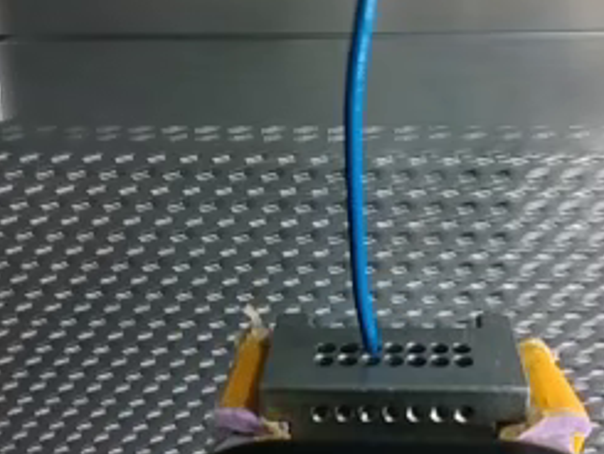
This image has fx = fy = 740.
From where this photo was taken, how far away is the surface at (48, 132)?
~47.3 cm.
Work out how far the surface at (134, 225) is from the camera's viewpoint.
~48.3 cm.
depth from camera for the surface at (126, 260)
~49.3 cm.
